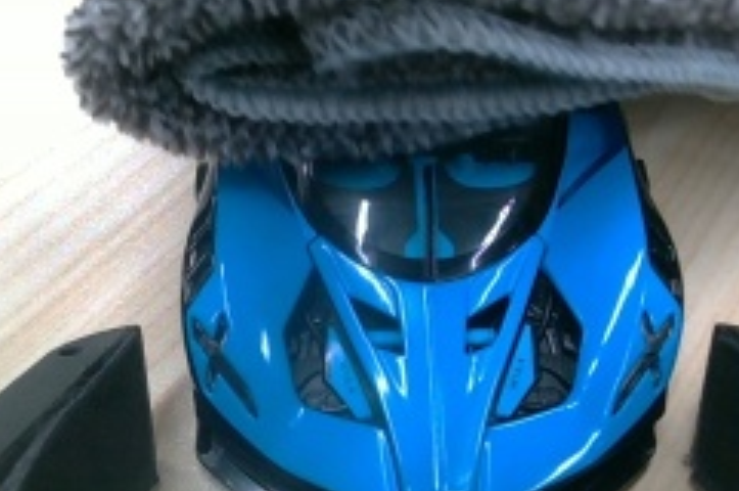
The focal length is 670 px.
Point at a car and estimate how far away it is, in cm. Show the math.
Position in the image: (433, 296)
Opposite edges: (193, 380), (682, 309)
Size in the image = √((682 - 193)² + (380 - 309)²) = 494 px
Actual size ≈ 5.9 cm
Distance = focal length · actual size / size in the image = 670 · 5.9 / 494 = 8.0 cm
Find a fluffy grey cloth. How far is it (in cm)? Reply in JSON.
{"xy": [252, 53], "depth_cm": 7.1}
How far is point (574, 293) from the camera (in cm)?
8.1
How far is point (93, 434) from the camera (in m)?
0.074
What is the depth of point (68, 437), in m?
0.069
